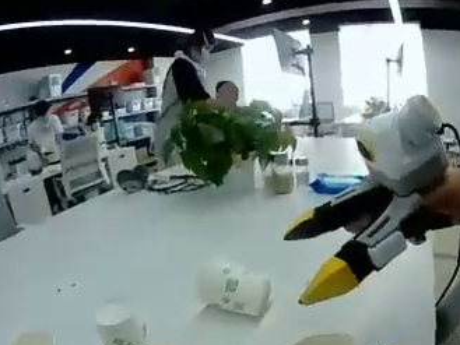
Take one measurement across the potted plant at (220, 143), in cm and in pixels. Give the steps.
True span ≈ 38.7 cm
Edge pixels: (168, 143), (294, 143)
Span in the image = 294 - 168 = 126 px
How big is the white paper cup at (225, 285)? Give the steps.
True span ≈ 10.2 cm
Edge pixels: (197, 276), (269, 300)
Span in the image = sqrt((269 - 197)^2 + (300 - 276)^2) = 76 px
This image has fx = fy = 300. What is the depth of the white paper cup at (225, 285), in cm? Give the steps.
Distance = focal length * true span / span in the image = 300 * 10.2 / 76 = 40.3 cm
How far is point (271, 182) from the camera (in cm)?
90.7
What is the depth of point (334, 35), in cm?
495.7
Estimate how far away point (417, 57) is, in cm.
443.8
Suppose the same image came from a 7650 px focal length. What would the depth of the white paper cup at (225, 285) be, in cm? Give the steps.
Distance = focal length * true span / span in the image = 7650 * 10.2 / 76 = 1026.7 cm
